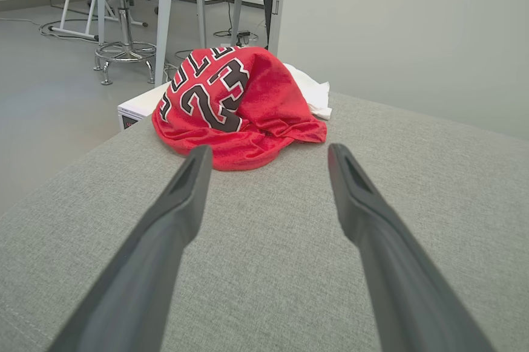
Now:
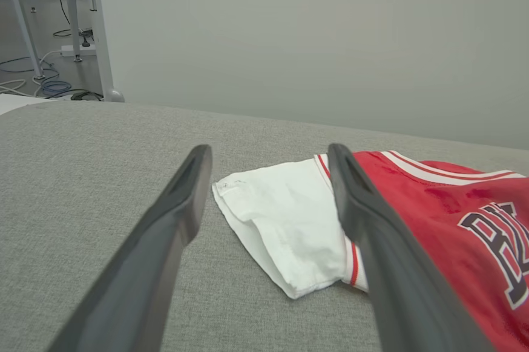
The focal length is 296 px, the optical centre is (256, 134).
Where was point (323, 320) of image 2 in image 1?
[468, 239]
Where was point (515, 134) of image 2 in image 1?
out of view
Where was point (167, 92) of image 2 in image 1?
hidden
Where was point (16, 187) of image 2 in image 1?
hidden
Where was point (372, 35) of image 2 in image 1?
out of view
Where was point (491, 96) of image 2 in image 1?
out of view
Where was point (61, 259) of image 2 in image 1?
[284, 162]
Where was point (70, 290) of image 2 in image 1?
[292, 177]
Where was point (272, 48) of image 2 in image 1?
[425, 55]
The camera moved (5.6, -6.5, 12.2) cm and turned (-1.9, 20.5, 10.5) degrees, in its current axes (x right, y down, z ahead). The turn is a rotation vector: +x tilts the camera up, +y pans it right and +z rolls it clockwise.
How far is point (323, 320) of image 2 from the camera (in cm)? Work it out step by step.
Match in image 1: (468, 239)
Lens distortion: small
Without the rotation = (468, 239) rotated by (1.9, -20.5, -10.5) degrees = (347, 187)
Disparity in y = 187 − 320 = -133 px
Pixels from centre = 187 − 134 = 53 px
Depth = (focal length × move down − pixels from centre × move ahead) ÷ disparity = (296 × (-6.5) − 53 × 12.2) ÷ (-133) = (-1924 − 646.6) ÷ (-133) = -2570.6 ÷ (-133) = 19.3 cm
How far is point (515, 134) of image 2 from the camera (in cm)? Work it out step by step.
Match in image 1: out of view, so can't triangulate
Depth ≈ 65.2 cm
